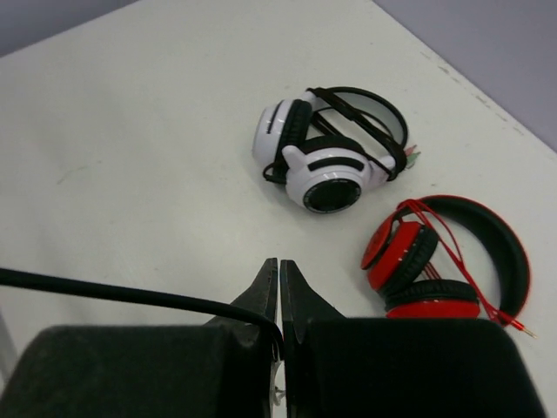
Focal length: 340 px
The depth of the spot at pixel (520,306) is 346 mm.
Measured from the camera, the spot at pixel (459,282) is 321 mm away.
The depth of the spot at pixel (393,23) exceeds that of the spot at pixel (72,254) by 171 mm.
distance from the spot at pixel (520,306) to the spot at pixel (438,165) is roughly 199 mm
